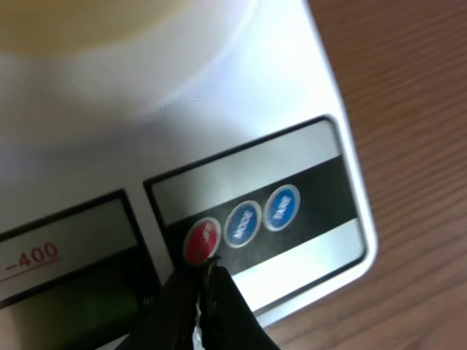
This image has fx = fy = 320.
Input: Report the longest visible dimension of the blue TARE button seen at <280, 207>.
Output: 17 mm
